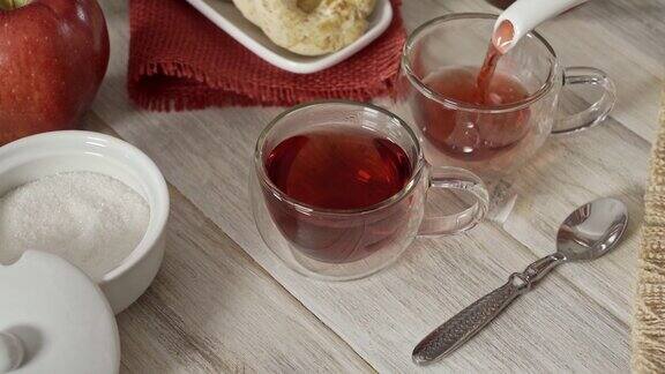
In the real world, how wide is the red hibiscus tea at (338, 192), in centimeters? Round it. Answer in a sentence.
Answer: Edge to edge, the red hibiscus tea at (338, 192) spans 7 cm.
Measure longest side of the metal spoon. (Unit: centimeters) Round it. Answer in a sentence.
Answer: The estimated length of the metal spoon is 12 cm.
Give me the width of the patterned spoon handle at (480, 313), please. (Unit: centimeters) Round it. Answer in a sentence.
Answer: The span of the patterned spoon handle at (480, 313) from edge to edge is 1 cm.
For a two-finger grasp, how wide is the glass cup of red tea at (350, 188), in centimeters? Round it. Answer in a sentence.
Answer: A grasp on the glass cup of red tea at (350, 188) requires a jaw opening of about 8 cm.
Give the true size of the patterned spoon handle at (480, 313) along its longest axis. (Unit: centimeters) Round it. Answer in a sentence.
Answer: At full length, the patterned spoon handle at (480, 313) measures close to 8 cm.
